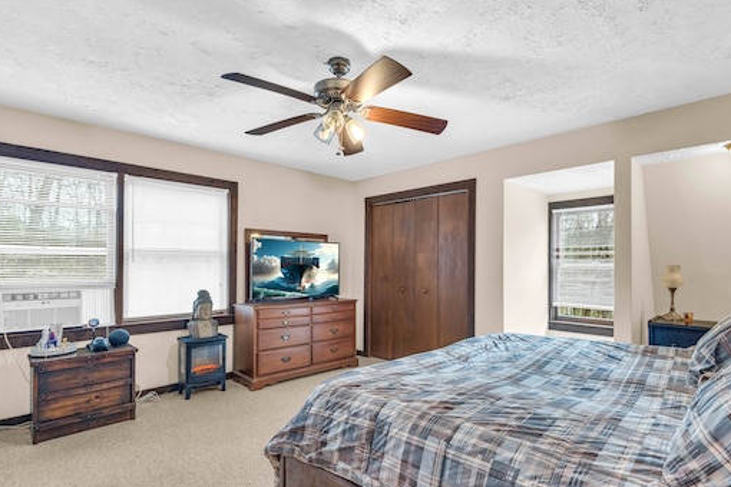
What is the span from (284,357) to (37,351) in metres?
2.03

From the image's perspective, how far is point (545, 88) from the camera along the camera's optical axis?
2699 mm

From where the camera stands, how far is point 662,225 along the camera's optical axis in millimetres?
3475

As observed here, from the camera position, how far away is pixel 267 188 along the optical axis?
489 cm

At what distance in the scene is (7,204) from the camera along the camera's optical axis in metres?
3.42

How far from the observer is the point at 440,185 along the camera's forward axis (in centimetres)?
463

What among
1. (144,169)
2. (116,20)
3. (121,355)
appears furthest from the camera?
(144,169)

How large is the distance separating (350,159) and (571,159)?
7.75 feet

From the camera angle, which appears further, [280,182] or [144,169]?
[280,182]

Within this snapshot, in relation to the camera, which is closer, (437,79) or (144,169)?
(437,79)

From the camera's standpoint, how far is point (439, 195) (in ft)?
15.3

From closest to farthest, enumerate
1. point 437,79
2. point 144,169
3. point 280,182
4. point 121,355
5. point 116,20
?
point 116,20 < point 437,79 < point 121,355 < point 144,169 < point 280,182

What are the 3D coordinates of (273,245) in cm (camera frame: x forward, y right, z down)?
(467, -105, 3)

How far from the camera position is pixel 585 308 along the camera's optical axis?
447 centimetres

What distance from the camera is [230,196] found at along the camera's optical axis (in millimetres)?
4598

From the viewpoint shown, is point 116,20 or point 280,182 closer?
point 116,20

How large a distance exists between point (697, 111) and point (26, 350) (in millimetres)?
5587

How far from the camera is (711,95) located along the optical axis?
269 cm

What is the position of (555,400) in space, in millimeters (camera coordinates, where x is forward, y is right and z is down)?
(1493, 763, 628)

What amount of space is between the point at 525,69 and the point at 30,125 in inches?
153

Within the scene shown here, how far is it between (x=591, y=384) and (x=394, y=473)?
1036mm

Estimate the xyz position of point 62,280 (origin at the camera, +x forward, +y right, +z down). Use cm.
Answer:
(362, -260, 33)

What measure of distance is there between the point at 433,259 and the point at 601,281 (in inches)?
76.2
